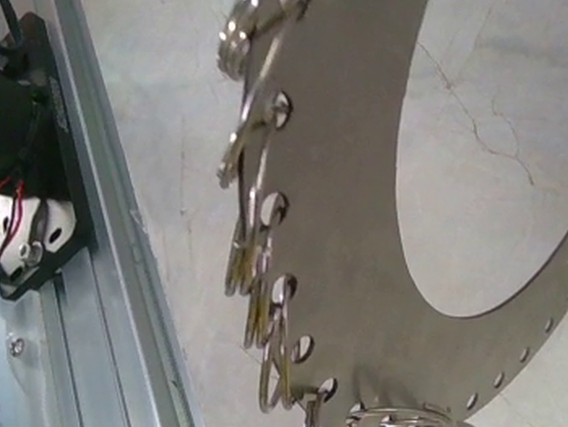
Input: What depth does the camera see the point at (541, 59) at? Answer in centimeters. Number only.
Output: 21.0
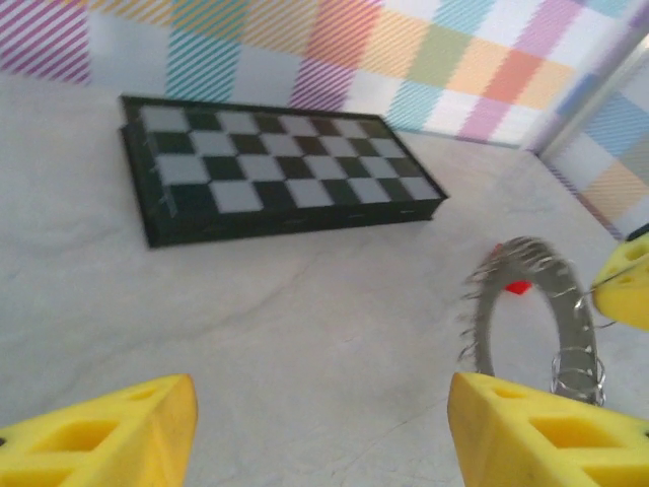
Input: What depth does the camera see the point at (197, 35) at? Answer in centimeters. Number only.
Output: 48.6
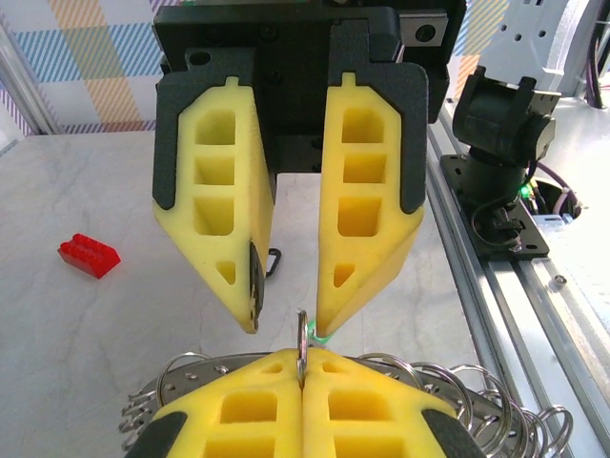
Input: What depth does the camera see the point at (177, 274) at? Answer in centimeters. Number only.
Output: 40.3
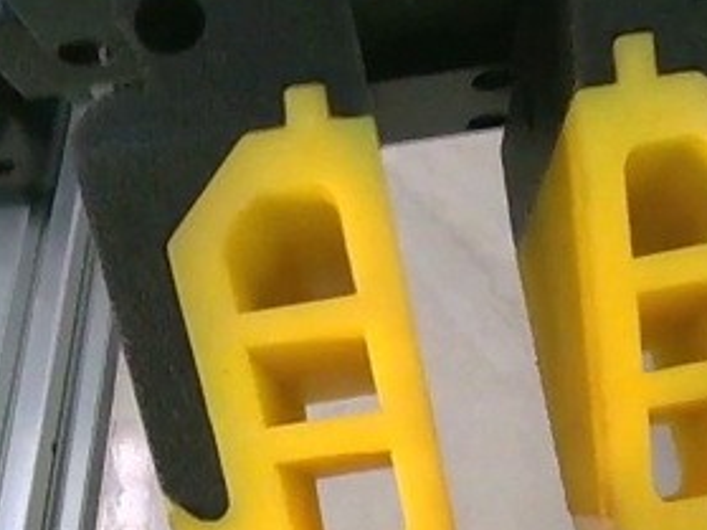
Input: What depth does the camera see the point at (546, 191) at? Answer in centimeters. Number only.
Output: 10.9
